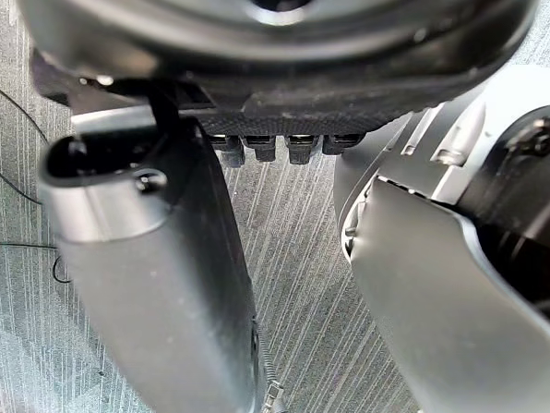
the surface at 147,286 range from camera: 5.2 cm
the surface at 526,199 range from camera: 8.8 cm
the surface at 281,190 range from camera: 68.1 cm
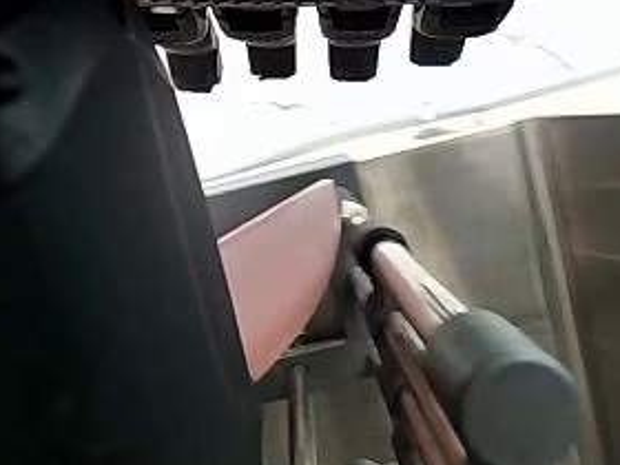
the surface at 133,366 range from camera: 6.1 cm
the surface at 3,379 range from camera: 5.6 cm
the surface at 200,226 range from camera: 7.4 cm
